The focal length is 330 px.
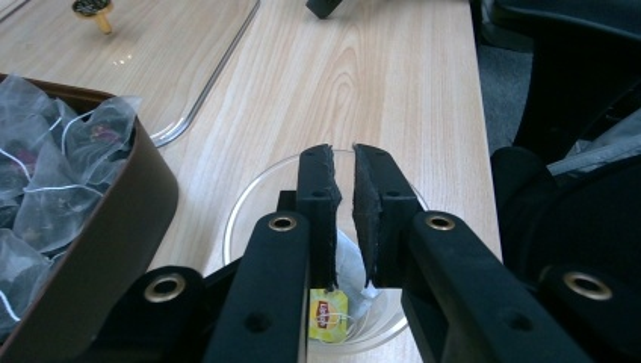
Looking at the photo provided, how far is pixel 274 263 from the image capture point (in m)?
0.065

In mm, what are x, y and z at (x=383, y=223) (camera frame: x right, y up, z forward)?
(16, -11, 85)

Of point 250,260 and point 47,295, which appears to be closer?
point 250,260

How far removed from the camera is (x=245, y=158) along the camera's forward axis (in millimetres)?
242

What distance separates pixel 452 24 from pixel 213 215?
30.1cm

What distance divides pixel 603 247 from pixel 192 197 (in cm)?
27.8

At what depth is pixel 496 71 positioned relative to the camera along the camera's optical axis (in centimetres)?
124.9

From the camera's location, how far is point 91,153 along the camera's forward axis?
0.170m

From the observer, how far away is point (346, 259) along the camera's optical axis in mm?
167

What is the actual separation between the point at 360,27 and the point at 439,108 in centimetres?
12.6

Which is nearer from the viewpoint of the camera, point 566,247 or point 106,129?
point 106,129

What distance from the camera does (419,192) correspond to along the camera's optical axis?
22.7 cm

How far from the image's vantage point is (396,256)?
88mm

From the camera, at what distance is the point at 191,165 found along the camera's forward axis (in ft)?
0.780

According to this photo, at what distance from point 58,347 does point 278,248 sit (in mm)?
134

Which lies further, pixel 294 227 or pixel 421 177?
pixel 421 177

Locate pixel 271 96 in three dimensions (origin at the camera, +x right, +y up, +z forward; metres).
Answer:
(-0.042, 0.072, 0.277)
